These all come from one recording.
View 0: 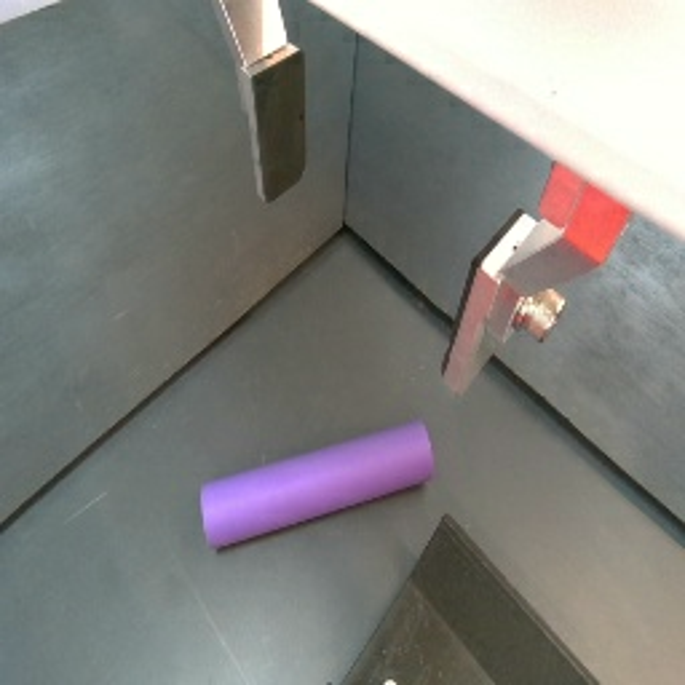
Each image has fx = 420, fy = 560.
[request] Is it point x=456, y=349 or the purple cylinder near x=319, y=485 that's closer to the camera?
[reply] point x=456, y=349
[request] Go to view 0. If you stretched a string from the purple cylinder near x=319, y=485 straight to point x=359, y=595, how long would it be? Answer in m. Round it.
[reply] 0.06
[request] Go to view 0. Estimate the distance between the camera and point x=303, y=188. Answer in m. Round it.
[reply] 0.39
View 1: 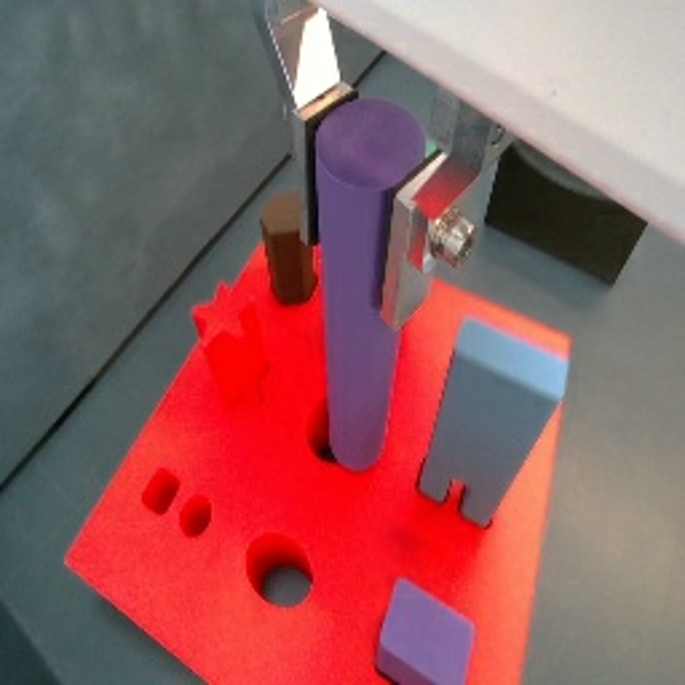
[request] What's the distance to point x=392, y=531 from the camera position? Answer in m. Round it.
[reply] 0.23
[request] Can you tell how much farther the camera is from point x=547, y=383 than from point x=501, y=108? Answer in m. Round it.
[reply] 0.08
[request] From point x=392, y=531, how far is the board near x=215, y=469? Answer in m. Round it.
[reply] 0.11
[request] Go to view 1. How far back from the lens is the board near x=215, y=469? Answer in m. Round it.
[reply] 0.25
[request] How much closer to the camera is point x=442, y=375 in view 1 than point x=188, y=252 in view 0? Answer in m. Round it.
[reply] 0.06
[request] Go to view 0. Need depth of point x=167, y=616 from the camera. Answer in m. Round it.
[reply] 0.26
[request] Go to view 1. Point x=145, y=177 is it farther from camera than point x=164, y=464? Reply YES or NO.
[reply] YES
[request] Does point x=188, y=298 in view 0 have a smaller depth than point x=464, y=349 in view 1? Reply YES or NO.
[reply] NO
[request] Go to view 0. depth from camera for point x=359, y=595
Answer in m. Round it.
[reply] 0.27
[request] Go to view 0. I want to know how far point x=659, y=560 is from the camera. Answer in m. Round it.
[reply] 0.27
